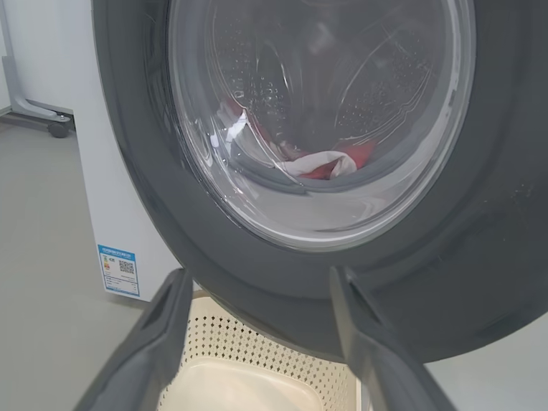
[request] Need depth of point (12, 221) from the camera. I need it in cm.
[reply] 65.2cm
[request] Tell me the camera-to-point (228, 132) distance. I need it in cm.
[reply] 44.8cm
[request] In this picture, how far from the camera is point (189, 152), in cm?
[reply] 41.8cm
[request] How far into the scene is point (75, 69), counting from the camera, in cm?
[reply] 40.9cm
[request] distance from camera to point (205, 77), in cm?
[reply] 42.5cm
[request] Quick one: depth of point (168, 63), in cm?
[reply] 40.3cm
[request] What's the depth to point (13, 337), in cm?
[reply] 47.6cm
